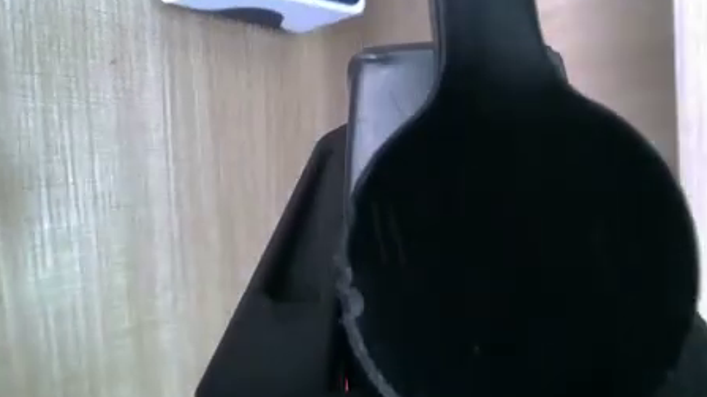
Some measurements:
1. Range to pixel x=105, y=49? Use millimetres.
280 mm
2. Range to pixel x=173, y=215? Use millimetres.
314 mm
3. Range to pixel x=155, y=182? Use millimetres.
305 mm
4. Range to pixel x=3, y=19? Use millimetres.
246 mm
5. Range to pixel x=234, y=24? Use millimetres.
339 mm
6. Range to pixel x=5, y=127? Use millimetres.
249 mm
